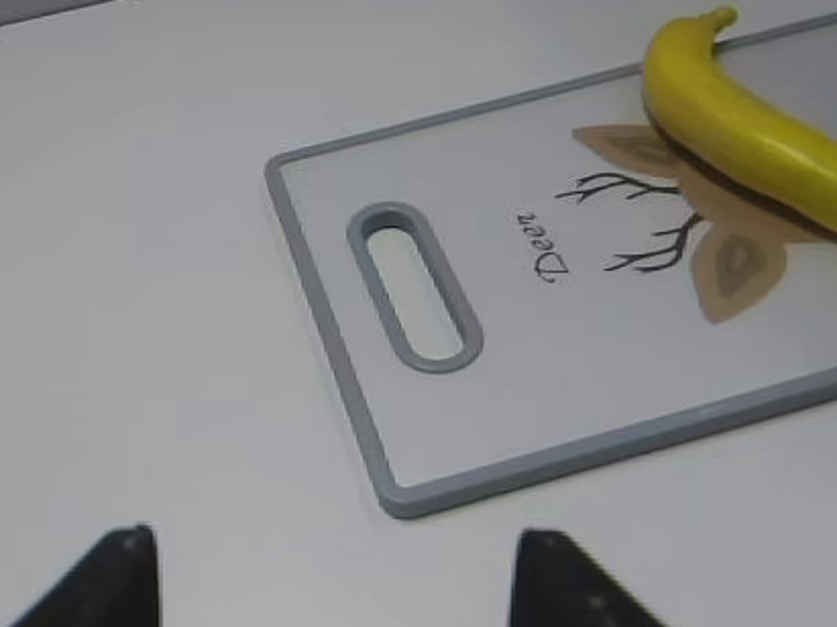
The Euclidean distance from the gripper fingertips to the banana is 40.7 cm.
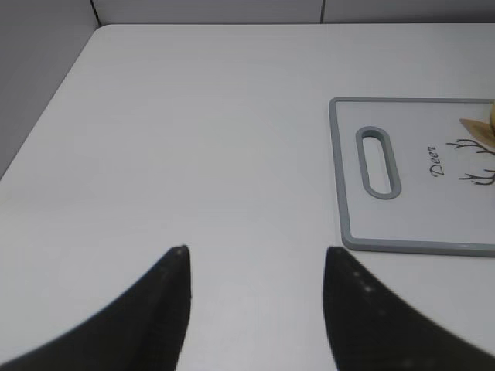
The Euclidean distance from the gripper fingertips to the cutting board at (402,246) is 29.2 cm.
